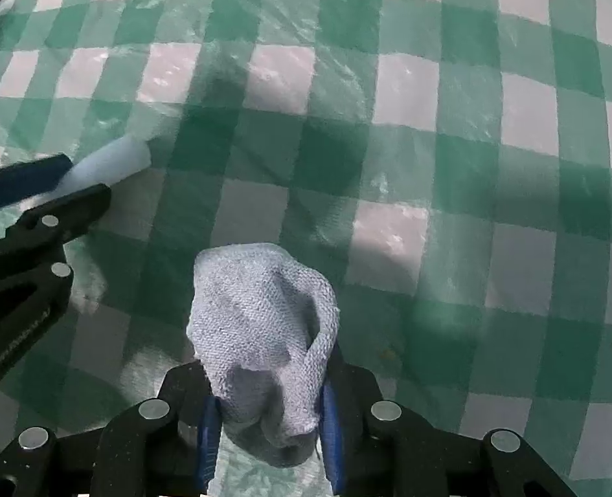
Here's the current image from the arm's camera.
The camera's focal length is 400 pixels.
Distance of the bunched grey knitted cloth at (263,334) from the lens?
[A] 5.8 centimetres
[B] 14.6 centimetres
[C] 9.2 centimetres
C

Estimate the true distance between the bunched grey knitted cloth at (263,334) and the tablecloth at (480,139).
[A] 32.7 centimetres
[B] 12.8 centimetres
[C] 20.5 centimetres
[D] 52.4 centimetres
B

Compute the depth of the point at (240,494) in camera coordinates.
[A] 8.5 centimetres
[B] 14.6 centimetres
B

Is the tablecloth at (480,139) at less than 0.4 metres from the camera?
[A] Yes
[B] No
A

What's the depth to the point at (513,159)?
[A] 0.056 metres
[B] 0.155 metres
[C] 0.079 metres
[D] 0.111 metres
B

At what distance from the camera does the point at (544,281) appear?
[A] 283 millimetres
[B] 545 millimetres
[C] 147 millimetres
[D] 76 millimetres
C

